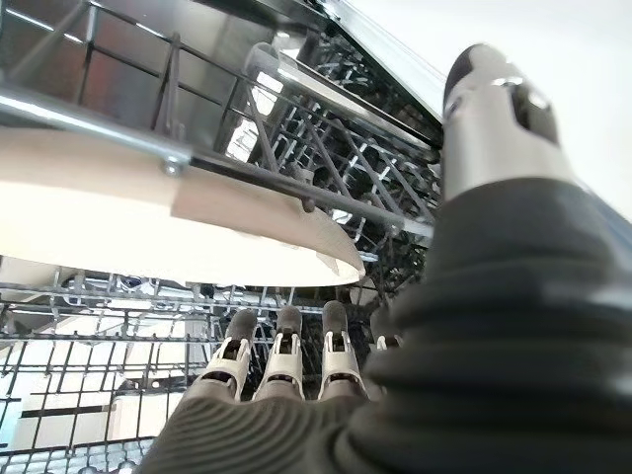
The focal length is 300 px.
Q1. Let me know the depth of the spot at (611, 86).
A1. Somewhere near 12.1 centimeters.

